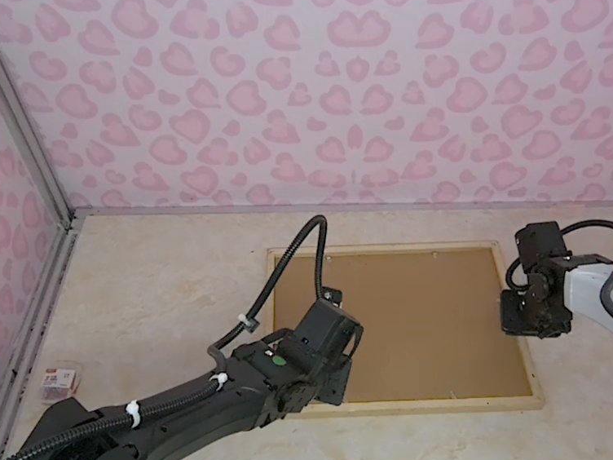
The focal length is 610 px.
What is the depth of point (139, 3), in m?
0.946
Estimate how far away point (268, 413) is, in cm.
62.5
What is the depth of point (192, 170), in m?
1.192
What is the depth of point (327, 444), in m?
0.921
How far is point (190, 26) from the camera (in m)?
0.973
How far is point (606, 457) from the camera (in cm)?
90.9
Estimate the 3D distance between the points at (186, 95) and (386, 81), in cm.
35.0
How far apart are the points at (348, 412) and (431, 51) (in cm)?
60.1
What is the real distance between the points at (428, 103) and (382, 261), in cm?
29.5
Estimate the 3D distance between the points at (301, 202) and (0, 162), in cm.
55.2
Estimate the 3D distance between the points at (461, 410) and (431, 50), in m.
0.587
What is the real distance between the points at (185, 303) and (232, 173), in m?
0.282
